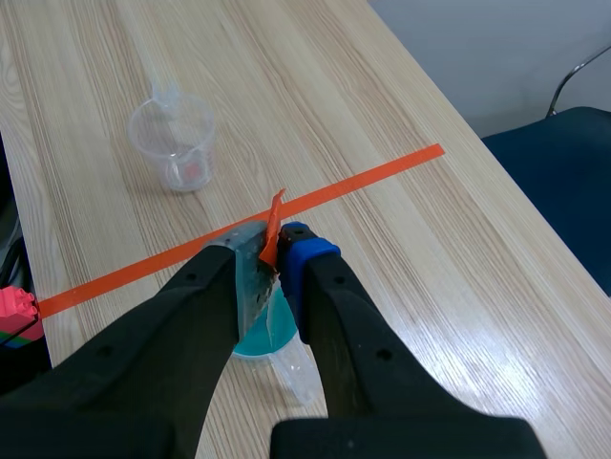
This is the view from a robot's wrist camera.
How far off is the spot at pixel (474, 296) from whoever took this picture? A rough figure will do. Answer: approximately 0.44 metres
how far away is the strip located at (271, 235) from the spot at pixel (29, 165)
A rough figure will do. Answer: approximately 0.50 metres
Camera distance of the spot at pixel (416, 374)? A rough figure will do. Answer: approximately 0.06 metres
